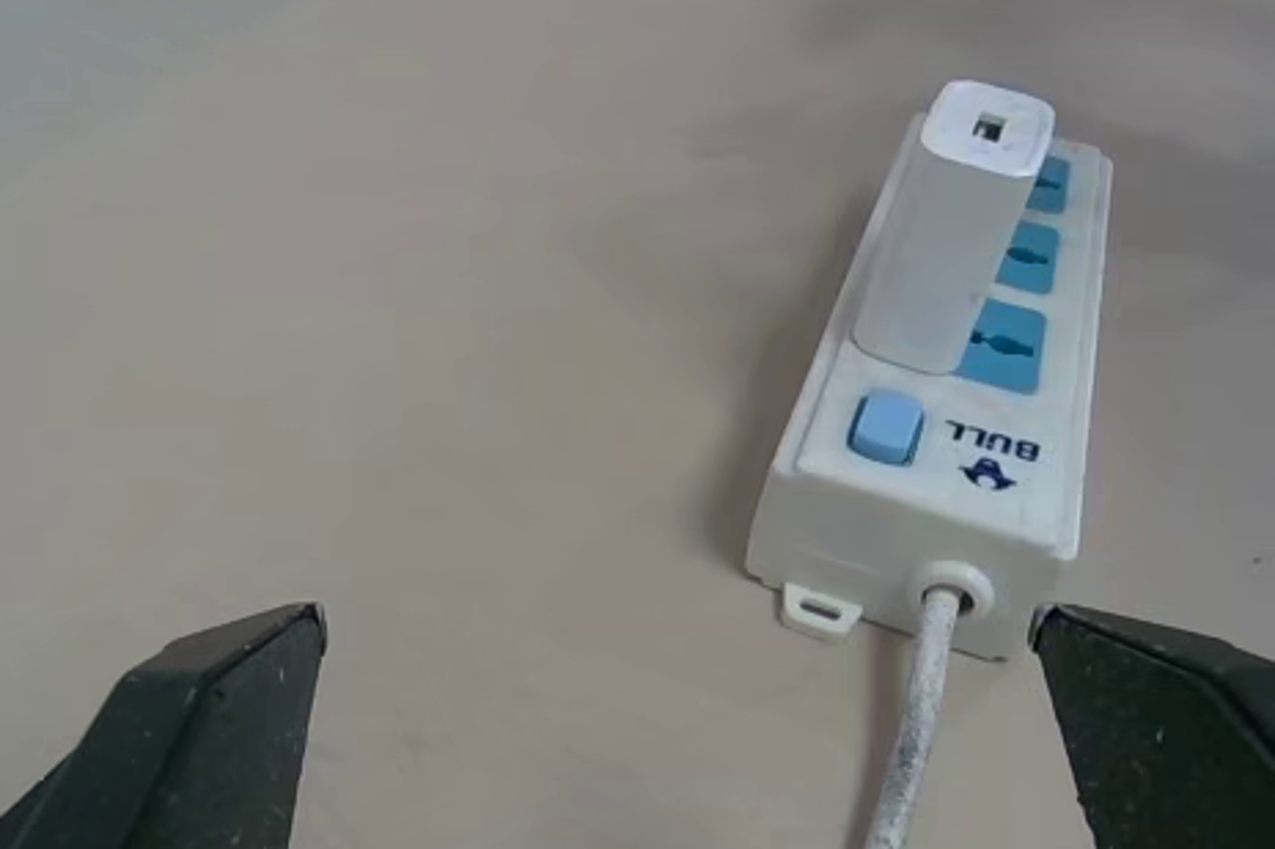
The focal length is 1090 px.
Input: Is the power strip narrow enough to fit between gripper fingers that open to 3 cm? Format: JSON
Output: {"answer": false}
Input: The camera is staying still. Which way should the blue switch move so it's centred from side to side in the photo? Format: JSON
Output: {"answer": "left"}
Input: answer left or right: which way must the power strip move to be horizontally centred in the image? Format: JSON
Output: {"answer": "left"}
